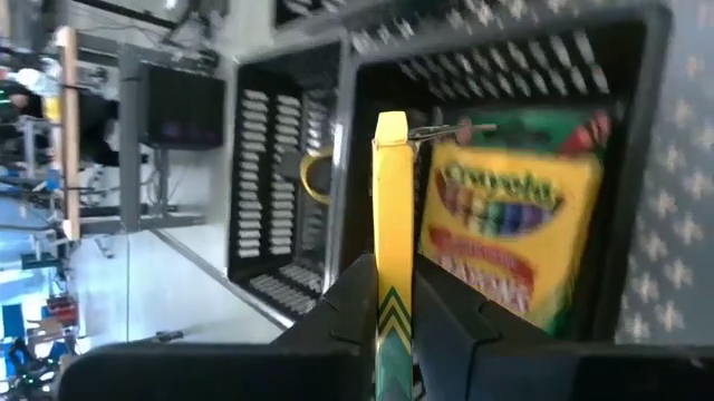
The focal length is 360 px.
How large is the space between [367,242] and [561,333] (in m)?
0.090

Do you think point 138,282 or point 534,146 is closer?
point 534,146

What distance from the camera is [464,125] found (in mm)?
177

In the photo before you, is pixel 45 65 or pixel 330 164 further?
pixel 45 65

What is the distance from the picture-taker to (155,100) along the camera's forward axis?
6.981 ft

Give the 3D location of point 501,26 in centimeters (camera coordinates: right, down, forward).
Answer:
(4.9, -6.2, 12.4)

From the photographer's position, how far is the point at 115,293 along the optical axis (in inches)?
160.56

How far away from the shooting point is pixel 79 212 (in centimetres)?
213.0

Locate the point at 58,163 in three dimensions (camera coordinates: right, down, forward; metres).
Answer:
(-1.780, -0.243, 2.113)

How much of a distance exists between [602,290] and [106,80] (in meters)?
3.281

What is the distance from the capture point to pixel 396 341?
0.091m

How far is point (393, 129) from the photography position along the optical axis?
9.4cm

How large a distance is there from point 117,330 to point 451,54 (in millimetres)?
4998

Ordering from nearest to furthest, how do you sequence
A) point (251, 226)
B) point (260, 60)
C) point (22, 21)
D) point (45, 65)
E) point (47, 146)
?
point (260, 60) → point (251, 226) → point (45, 65) → point (47, 146) → point (22, 21)

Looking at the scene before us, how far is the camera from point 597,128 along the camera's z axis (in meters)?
0.135

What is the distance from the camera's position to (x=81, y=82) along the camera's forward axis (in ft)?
7.127

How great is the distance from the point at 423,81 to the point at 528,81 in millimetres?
46

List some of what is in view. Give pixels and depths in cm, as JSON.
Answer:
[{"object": "yellow-and-green flat box", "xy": [392, 201], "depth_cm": 9.0}]
